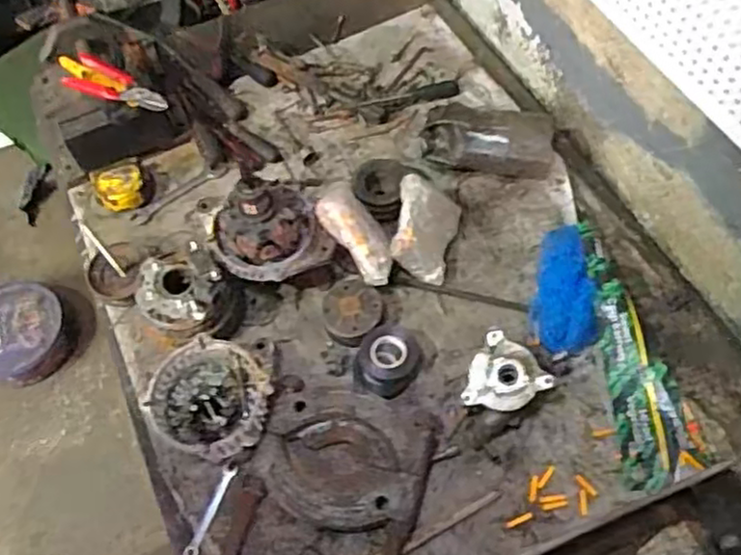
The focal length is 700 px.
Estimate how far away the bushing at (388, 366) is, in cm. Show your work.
Opposite edges: (388, 325), (388, 398)
True size across the line of sight ~ 9.1 cm
Size in pixels = 398 - 325 = 73 px
Distance from the camera = focal length * true size / size in pixels = 700 * 9.1 / 73 = 87.3 cm
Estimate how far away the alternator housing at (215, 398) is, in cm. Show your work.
Opposite edges: (150, 379), (266, 422)
True size across the line of sight ~ 15.1 cm
Size in pixels = sqrt((266 - 150)**2 + (422 - 379)**2) = 124 px
Distance from the camera = focal length * true size / size in pixels = 700 * 15.1 / 124 = 85.2 cm
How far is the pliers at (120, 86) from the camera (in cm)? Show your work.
Opposite edges: (57, 62), (169, 105)
True size across the line of sight ~ 17.4 cm
Size in pixels = sqrt((169 - 57)**2 + (105 - 62)**2) = 120 px
Distance from the camera = focal length * true size / size in pixels = 700 * 17.4 / 120 = 101.5 cm
